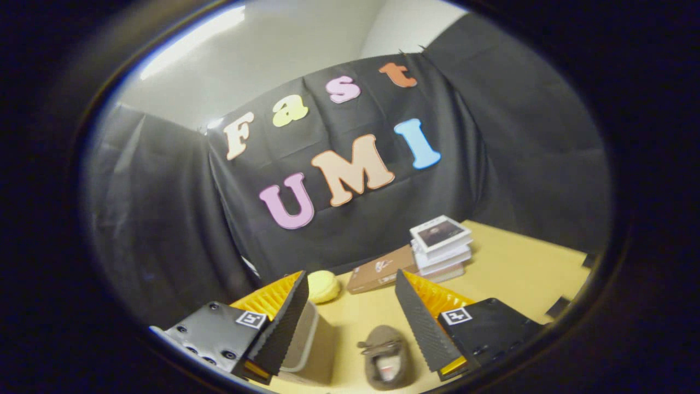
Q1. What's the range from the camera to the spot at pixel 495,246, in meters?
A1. Roughly 0.468 m

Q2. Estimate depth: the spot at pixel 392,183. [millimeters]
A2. Roughly 915 mm

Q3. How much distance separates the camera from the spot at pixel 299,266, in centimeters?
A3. Roughly 98.1 cm

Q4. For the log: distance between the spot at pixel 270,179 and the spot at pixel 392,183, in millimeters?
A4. Roughly 680 mm

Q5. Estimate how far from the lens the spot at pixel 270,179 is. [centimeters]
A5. Roughly 94.7 cm

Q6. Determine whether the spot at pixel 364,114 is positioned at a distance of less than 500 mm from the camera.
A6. Nope

